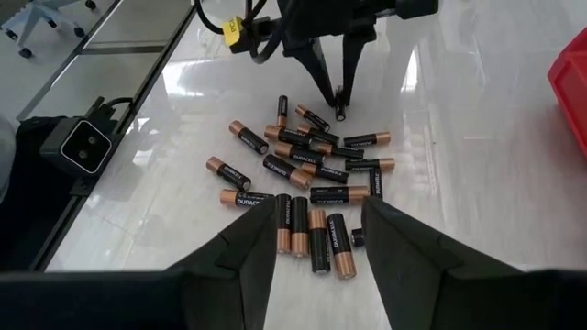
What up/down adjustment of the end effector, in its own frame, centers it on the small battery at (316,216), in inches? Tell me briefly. The gripper should go 2.7 inches down.
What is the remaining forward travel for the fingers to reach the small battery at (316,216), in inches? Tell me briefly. Around 4.4 inches forward.
